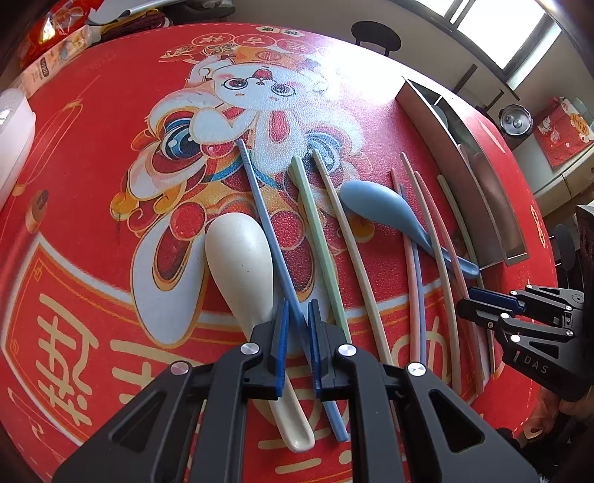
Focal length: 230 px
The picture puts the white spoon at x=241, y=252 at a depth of 4.7 inches.
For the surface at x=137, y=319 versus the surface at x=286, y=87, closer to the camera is the surface at x=137, y=319.
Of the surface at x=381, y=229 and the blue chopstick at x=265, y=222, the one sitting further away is the surface at x=381, y=229.
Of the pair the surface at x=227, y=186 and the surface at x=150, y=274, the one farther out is the surface at x=227, y=186.
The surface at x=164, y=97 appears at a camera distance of 6.8 inches.
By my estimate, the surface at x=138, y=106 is 6.4 inches from the camera.
